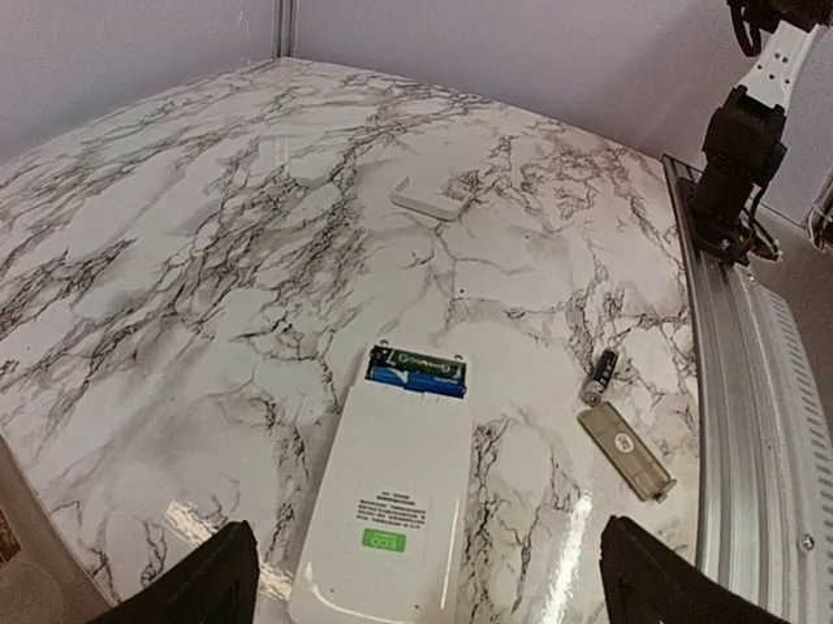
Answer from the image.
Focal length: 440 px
Q: If a robot asked for the leftmost of the metal rail at (736,391) and the blue battery at (419,380) picked the metal rail at (736,391), did it make a mistake?
a. yes b. no
A: a. yes
Q: If you stood where the camera is, facing the same way, which way, right or left, would you turn your head to look straight at the flat grey cover plate at (628,450)?
a. left b. right
A: b. right
Q: Would a camera move just long enough to touch the metal rail at (736,391) be too short to touch the white remote control at (388,499)?
a. yes b. no
A: b. no
Q: Tracing a straight line with your finger from the blue battery at (419,380) toward the metal rail at (736,391), do you move left or right?
a. left b. right
A: b. right
